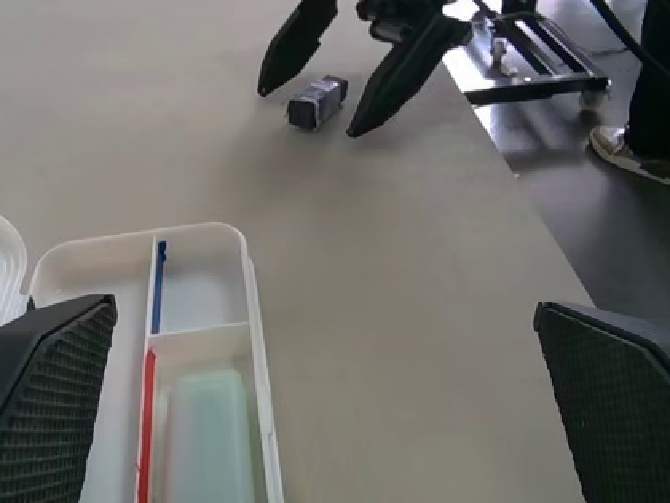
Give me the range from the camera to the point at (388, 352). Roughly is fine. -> 241 millimeters
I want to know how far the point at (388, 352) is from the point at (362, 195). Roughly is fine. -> 107 millimeters
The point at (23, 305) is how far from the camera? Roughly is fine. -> 232 millimeters
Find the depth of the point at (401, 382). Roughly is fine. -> 230 millimeters
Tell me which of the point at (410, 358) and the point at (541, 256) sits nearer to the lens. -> the point at (410, 358)
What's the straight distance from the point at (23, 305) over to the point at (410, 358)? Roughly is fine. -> 150 millimeters
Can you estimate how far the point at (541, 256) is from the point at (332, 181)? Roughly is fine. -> 111 millimeters
